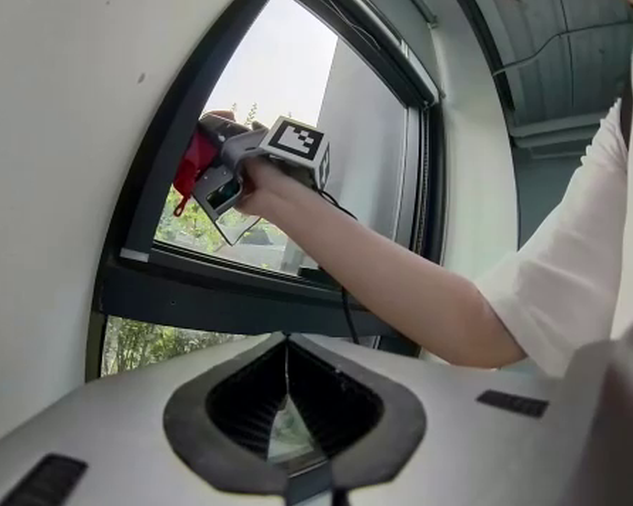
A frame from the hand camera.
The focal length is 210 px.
<question>How far away does the surface at (237, 295) sit from the point where this was shot? No need to be exact.</question>
<answer>Roughly 29cm</answer>
<question>Out of the surface at (288, 126) and the surface at (229, 318), which one is the farther away?</question>
<answer>The surface at (229, 318)</answer>
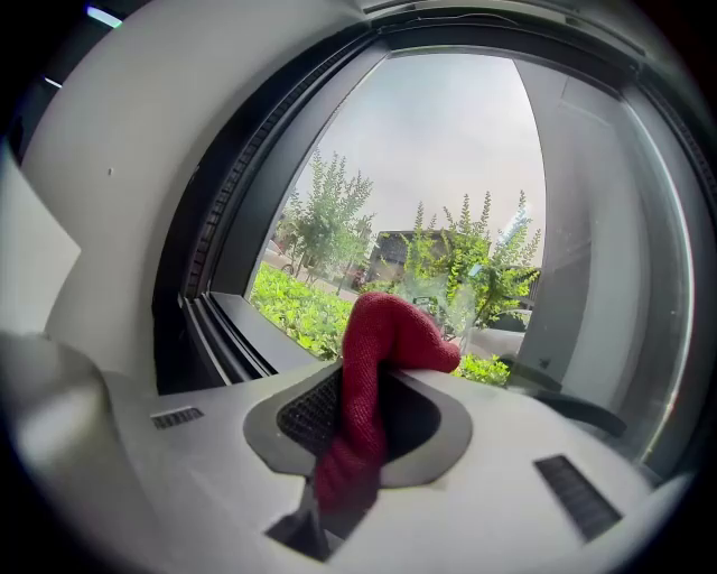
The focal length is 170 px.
<question>How far away does the surface at (214, 304) sit from the point where this was shot? No need to be exact.</question>
<answer>Roughly 17cm</answer>
<question>Out of the surface at (275, 144) and the surface at (366, 299), which one is the farther away?</question>
<answer>The surface at (275, 144)</answer>
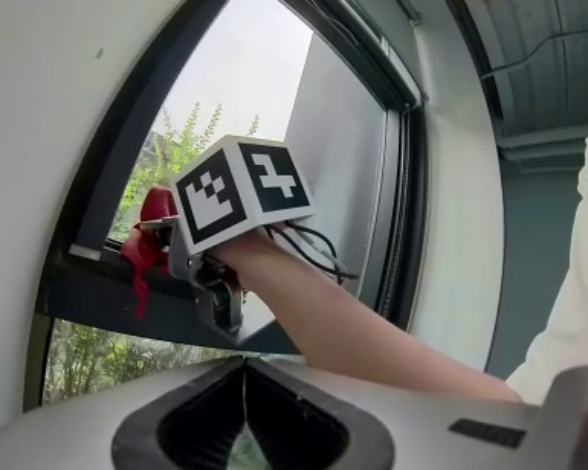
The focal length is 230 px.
<question>How far away does the surface at (118, 131) sit from the point where this was shot? No need to be exact.</question>
<answer>Roughly 19cm</answer>
<question>Out of the surface at (437, 299) and the surface at (121, 289), which one is the farther away?</question>
<answer>The surface at (437, 299)</answer>
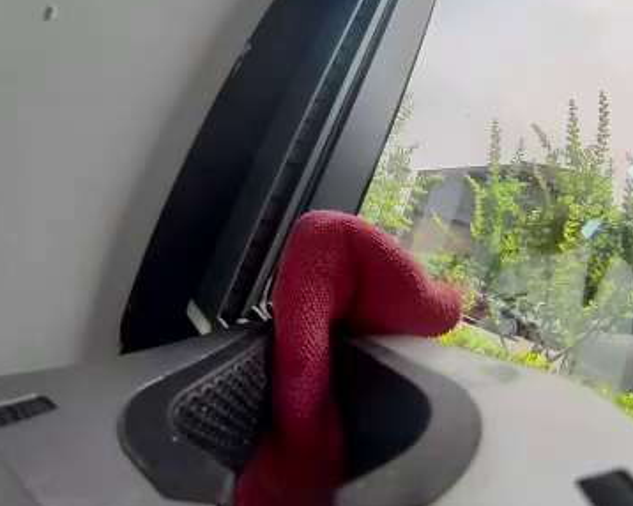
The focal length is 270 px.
<question>How far away does the surface at (271, 409) sit from the point where this was shot? No need to be exact.</question>
<answer>Roughly 10cm</answer>
<question>Out of the surface at (312, 119) and the surface at (315, 351), which one is the farther away?</question>
<answer>The surface at (312, 119)</answer>
